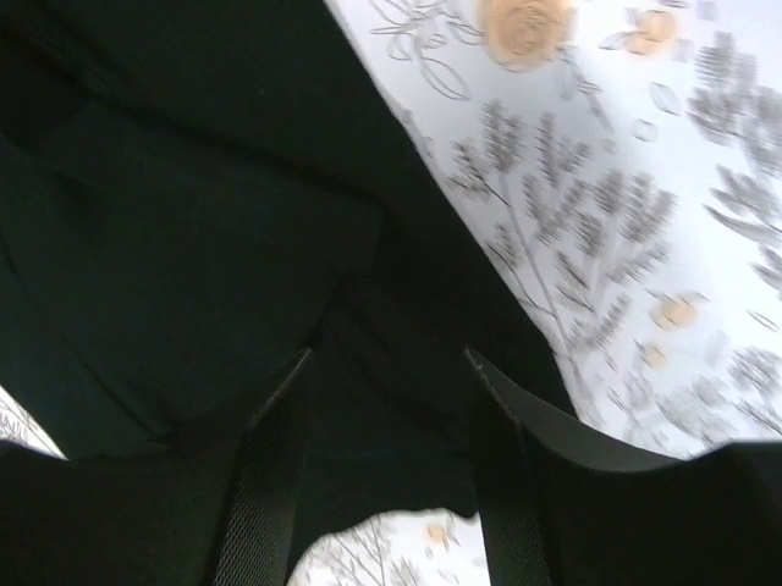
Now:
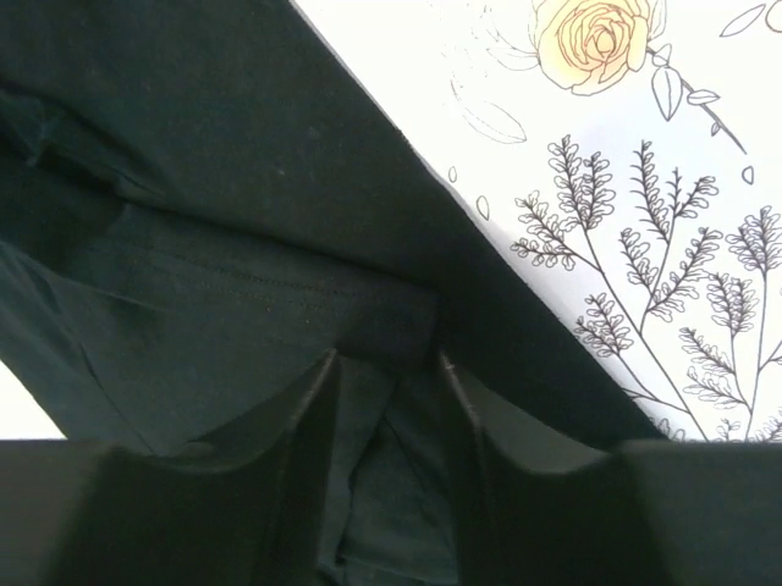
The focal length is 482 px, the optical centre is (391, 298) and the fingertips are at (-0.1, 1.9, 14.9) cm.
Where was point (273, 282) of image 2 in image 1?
[242, 185]
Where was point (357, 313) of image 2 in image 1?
[317, 220]
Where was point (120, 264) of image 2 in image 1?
[90, 151]
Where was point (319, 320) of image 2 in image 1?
[285, 222]
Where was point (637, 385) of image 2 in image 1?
[523, 294]
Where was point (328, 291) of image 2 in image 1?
[295, 198]
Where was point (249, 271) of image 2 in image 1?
[221, 173]
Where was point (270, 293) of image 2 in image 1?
[241, 195]
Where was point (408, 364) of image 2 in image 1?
[355, 269]
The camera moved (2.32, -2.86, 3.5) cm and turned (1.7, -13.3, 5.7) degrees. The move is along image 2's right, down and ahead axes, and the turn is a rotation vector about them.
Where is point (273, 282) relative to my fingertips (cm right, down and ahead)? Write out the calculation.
In image 1: (242, 185)
Lens distortion: small
Corrected for the turn = (242, 185) rotated by (-1.7, 13.3, -5.7) degrees = (350, 214)
Parallax in x = 350 - 273 = 77 px
Pixels from centre = 350 - 391 = -41 px
Depth = (focal length * move right - pixels from centre * move ahead) / parallax = (482 * 2.32 - (-41) * 3.5) / 77 = (1118.24 - (-143.5)) / 77 = 1261.74 / 77 = 16.4 cm
Right of the camera = (x - centre x) * depth / focal length = (273 - 391) * 16.4 / 482 = -4.0 cm
Down from the camera = (y - centre y) * depth / focal length = (282 - 298) * 16.4 / 482 = -0.5 cm
Offset = (right, down, depth) - fingertips = (-4.0, -0.5, 16.4) - (-0.1, 1.9, 14.9) = (-3.9, -2.4, 1.5) cm
Between the fingers? no
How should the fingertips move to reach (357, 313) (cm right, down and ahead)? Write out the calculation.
In image 1: (317, 220)
Lens distortion: small
Corrected for the turn = (317, 220) rotated by (-1.7, 13.3, -5.7) degrees = (423, 237)
Parallax in y = 237 - 313 = -76 px
Pixels from centre = 237 - 298 = -61 px
Depth = (focal length * move down - pixels from centre * move ahead) / parallax = (482 * (-2.86) - (-61) * 3.5) / (-76) = (-1378.52 - (-213.5)) / (-76) = -1165.02 / (-76) = 15.3 cm
Right of the camera = (x - centre x) * depth / focal length = (357 - 391) * 15.3 / 482 = -1.1 cm
Down from the camera = (y - centre y) * depth / focal length = (313 - 298) * 15.3 / 482 = 0.5 cm
Offset = (right, down, depth) - fingertips = (-1.1, 0.5, 15.3) - (-0.1, 1.9, 14.9) = (-1.0, -1.4, 0.4) cm
Between the fingers? maybe
